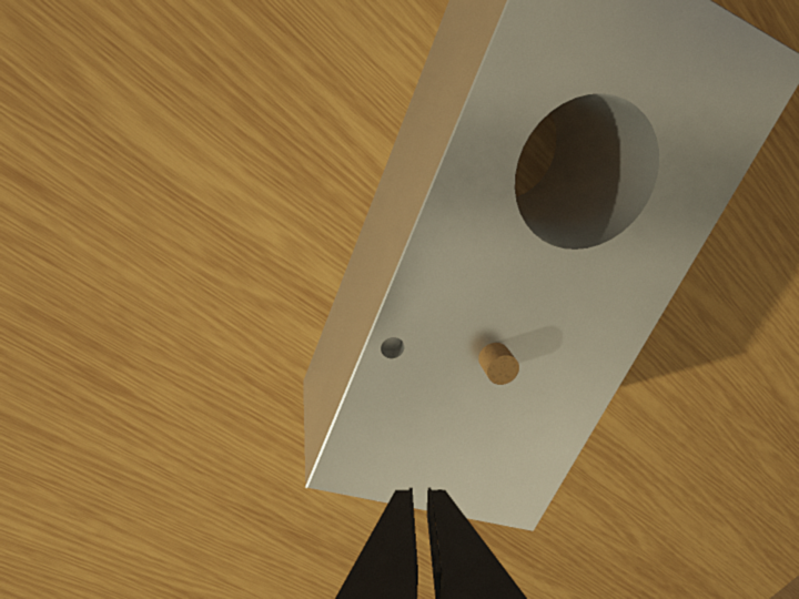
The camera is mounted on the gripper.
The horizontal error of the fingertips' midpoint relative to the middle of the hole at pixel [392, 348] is 16 millimetres.
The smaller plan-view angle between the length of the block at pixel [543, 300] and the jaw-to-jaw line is 69°.
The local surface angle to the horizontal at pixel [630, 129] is 90°.
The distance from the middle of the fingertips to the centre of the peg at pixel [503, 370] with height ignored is 40 millimetres.
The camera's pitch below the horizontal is 65°.
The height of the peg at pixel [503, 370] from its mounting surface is 10 millimetres.
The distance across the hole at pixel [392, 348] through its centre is 8 millimetres.
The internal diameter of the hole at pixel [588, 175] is 49 millimetres.
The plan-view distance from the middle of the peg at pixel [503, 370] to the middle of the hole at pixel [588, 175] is 69 millimetres.
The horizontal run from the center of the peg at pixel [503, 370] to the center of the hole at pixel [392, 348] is 37 millimetres.
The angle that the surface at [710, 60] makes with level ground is 0°.
